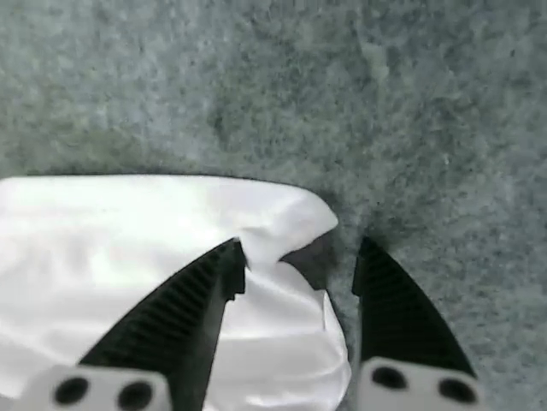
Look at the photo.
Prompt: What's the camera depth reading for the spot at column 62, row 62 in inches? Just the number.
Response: 4.4

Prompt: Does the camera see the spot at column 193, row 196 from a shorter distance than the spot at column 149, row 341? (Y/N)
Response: N

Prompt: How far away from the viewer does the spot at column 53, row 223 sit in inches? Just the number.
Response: 5.2

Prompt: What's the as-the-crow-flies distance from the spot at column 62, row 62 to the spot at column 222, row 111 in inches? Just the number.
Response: 1.9

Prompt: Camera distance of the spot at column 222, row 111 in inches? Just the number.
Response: 4.3

